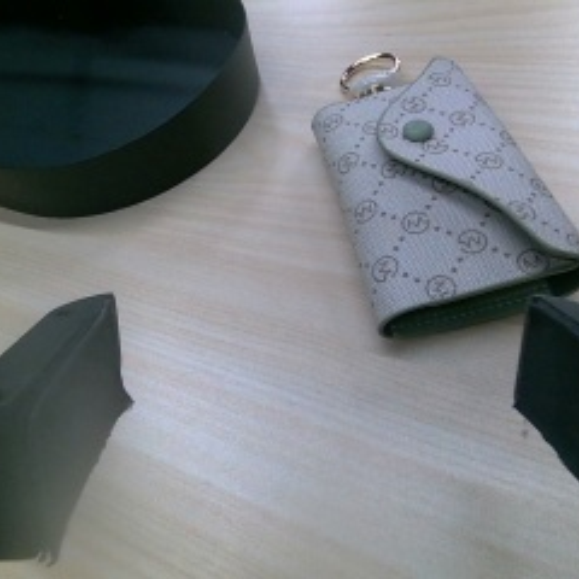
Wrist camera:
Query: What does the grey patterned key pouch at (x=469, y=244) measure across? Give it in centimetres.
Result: 5.9 cm
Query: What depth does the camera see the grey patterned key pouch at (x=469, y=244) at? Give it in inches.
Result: Somewhere near 6.2 in.
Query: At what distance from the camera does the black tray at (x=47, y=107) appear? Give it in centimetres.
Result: Depth: 28.5 cm.
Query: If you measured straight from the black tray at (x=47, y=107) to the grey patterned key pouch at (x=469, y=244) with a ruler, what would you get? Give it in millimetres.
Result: Around 238 mm.
